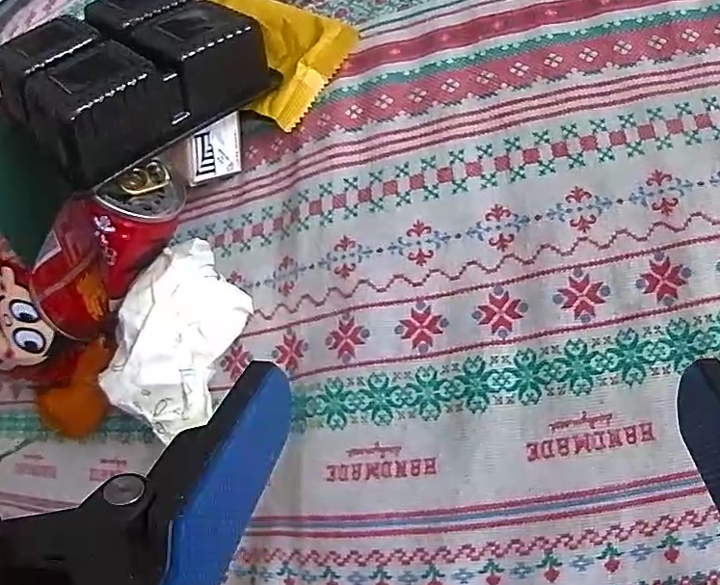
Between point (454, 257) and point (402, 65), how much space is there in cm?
9.6

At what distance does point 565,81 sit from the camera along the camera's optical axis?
215 mm

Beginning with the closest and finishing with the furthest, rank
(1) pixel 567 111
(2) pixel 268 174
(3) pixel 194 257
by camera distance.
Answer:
(1) pixel 567 111, (3) pixel 194 257, (2) pixel 268 174

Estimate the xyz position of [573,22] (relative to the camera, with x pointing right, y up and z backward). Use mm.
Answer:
(88, 114, -221)

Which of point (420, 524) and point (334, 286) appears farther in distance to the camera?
point (334, 286)

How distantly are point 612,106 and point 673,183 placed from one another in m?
0.04

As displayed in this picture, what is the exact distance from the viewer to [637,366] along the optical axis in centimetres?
17.6

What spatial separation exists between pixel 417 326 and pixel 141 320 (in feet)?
0.35

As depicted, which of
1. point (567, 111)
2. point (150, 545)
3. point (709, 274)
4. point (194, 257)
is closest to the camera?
point (150, 545)

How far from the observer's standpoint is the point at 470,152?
22.4cm

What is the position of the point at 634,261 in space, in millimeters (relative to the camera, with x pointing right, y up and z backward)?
(92, 9, -186)

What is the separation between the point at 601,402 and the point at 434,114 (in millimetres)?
133

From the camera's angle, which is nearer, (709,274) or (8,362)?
(709,274)

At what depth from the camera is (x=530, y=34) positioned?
22.8 centimetres

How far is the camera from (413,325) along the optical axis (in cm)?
21.4

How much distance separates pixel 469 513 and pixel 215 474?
0.393 feet

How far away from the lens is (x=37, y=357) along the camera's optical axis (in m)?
0.25

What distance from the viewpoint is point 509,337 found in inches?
7.79

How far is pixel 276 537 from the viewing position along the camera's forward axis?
215mm

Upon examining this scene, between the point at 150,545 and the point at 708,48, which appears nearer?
the point at 150,545

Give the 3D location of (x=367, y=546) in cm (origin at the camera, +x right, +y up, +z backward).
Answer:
(-0.1, -9.0, -19.7)

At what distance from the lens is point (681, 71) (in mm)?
195

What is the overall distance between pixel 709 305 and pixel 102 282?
23.9cm
